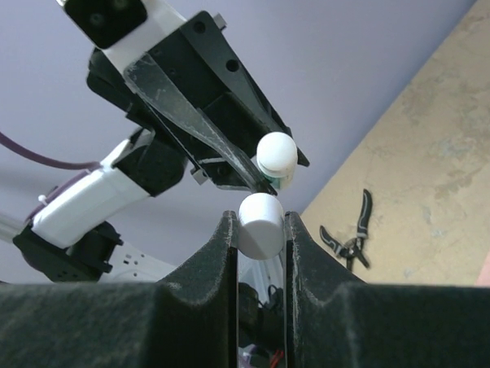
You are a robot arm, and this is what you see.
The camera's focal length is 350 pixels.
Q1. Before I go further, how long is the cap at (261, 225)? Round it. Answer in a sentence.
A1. Judging from the image, the cap at (261, 225) is about 3 centimetres long.

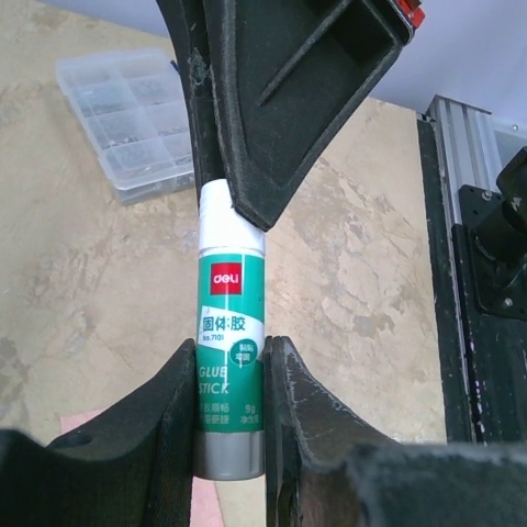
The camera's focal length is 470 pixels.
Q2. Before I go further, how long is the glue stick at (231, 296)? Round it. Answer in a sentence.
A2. Judging from the image, the glue stick at (231, 296) is about 7 centimetres long.

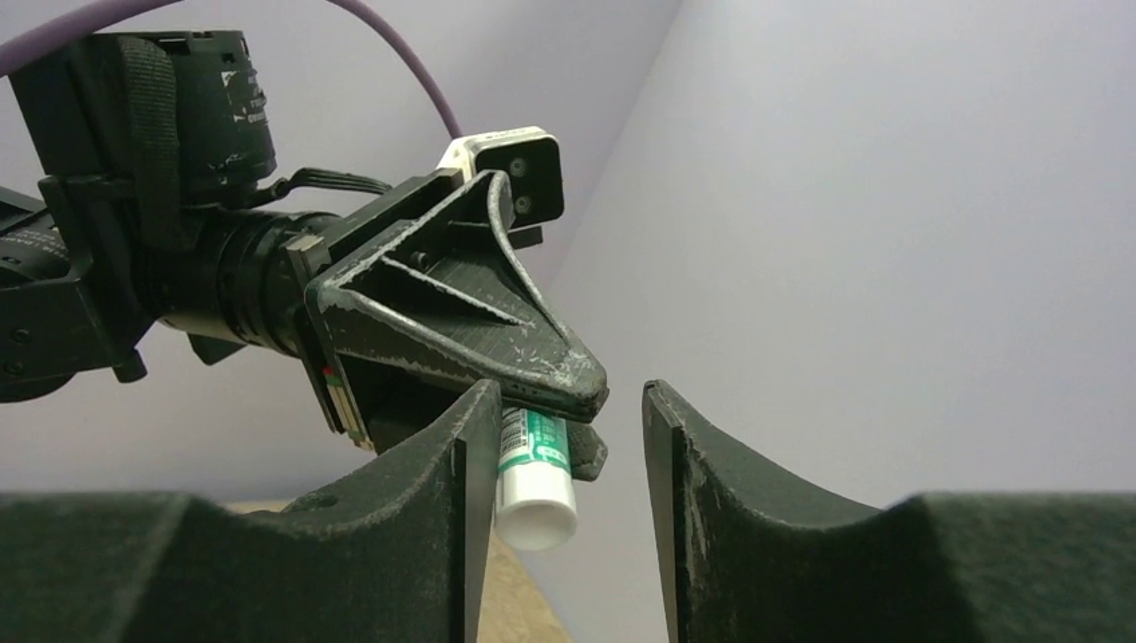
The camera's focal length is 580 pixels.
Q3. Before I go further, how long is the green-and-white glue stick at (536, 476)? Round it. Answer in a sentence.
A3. Judging from the image, the green-and-white glue stick at (536, 476) is about 3 centimetres long.

